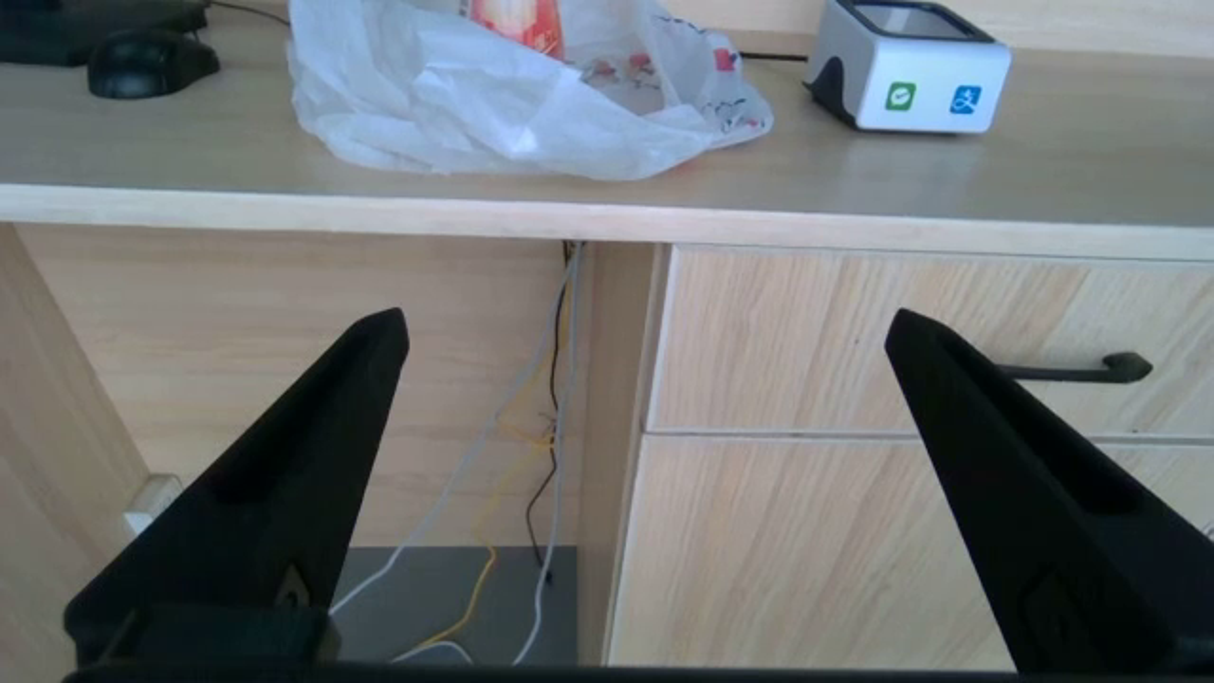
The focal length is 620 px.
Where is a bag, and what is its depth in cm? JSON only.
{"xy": [427, 97], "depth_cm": 25.4}
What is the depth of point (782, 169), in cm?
36.4
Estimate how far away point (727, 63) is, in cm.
41.2
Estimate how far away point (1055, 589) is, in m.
0.079
